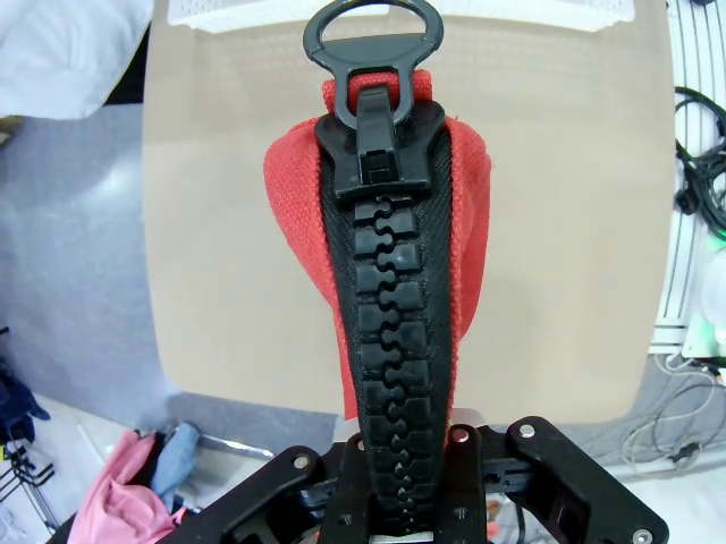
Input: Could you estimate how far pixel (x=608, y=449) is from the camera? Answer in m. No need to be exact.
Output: 1.37 m.
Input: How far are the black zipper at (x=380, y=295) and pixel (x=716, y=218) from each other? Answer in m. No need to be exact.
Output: 0.62 m.
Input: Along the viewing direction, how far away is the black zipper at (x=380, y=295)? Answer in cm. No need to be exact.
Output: 8 cm.
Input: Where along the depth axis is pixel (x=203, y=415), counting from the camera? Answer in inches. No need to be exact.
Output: 65 in.
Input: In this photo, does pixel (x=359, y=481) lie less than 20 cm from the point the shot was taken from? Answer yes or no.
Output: Yes.
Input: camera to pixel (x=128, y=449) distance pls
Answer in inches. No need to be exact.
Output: 55 in.
